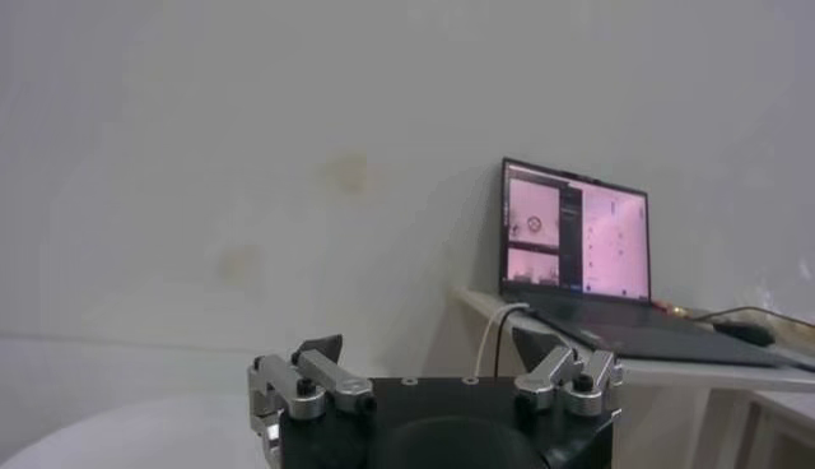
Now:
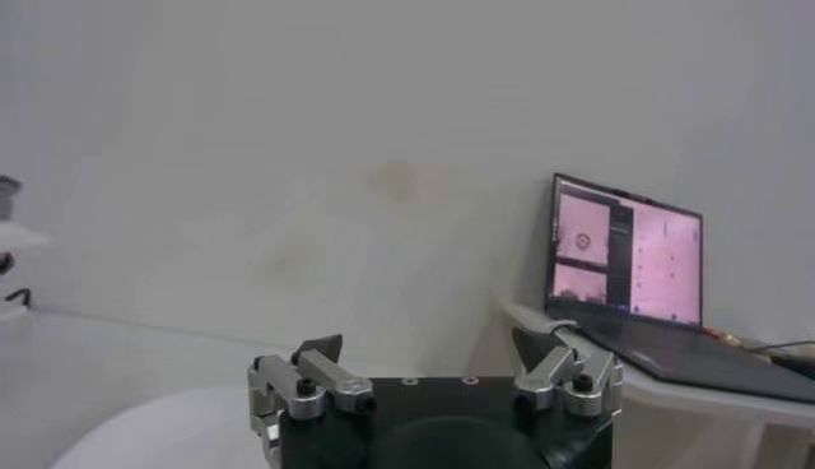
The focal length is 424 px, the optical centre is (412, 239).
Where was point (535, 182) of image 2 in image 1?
[483, 169]
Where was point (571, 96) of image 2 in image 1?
[515, 80]
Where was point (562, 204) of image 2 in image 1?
[511, 189]
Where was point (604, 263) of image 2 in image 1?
[555, 244]
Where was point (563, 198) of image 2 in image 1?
[512, 182]
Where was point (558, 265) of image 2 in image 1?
[511, 250]
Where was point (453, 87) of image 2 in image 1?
[396, 74]
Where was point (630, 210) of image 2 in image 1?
[579, 192]
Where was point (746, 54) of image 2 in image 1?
[679, 35]
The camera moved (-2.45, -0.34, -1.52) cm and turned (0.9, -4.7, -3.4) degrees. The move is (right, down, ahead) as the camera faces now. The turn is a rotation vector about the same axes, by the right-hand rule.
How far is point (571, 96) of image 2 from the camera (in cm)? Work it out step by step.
Match in image 1: (515, 80)
Lens distortion: small
Corrected for the turn = (515, 80) rotated by (-0.9, 4.7, 3.4) degrees = (561, 91)
Shift in x = 561 - 571 = -10 px
Pixels from centre = 561 - 412 = 149 px
Depth = (focal length * move right - pixels from centre * move ahead) / shift = (424 * (-2.45) - 149 * (-1.52)) / (-10) = (-1038.8 - (-226.48)) / (-10) = -812.32 / (-10) = 81.2 cm
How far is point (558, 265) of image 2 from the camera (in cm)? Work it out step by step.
Match in image 1: (511, 250)
Lens distortion: small
Corrected for the turn = (511, 250) rotated by (-0.9, 4.7, 3.4) degrees = (547, 264)
Shift in x = 547 - 558 = -11 px
Pixels from centre = 547 - 412 = 135 px
Depth = (focal length * move right - pixels from centre * move ahead) / shift = (424 * (-2.45) - 135 * (-1.52)) / (-11) = (-1038.8 - (-205.2)) / (-11) = -833.6 / (-11) = 75.8 cm
